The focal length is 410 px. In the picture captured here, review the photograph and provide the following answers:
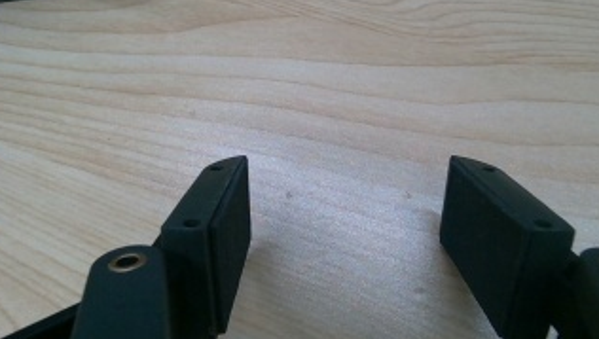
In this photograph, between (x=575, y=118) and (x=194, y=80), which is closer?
(x=575, y=118)

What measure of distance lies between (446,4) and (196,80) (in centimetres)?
9.7

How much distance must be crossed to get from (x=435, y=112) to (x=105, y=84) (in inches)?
4.58

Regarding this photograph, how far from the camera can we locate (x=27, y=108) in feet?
0.493

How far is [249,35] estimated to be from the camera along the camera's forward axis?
157mm

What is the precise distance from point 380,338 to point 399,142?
0.186 ft

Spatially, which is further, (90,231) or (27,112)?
(27,112)

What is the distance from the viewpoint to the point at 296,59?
14.8 cm

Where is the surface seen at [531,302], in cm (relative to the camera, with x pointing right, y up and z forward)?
(4.0, -2.3, 7.0)

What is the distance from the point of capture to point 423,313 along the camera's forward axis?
0.100 metres

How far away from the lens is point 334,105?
0.135 meters

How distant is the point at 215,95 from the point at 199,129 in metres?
0.015

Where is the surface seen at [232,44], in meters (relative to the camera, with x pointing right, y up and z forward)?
(-0.025, 0.047, 0.155)

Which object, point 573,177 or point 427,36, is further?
point 427,36

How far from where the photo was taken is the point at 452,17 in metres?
0.150

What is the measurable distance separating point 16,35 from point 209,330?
16.4 centimetres

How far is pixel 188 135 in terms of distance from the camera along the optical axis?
13.6 centimetres

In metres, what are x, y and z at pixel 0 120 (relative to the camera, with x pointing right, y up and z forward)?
(-0.105, 0.017, 0.149)

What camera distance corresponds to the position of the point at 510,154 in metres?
0.119

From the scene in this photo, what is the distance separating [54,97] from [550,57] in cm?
17.4

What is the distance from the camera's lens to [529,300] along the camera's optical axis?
7.0 centimetres
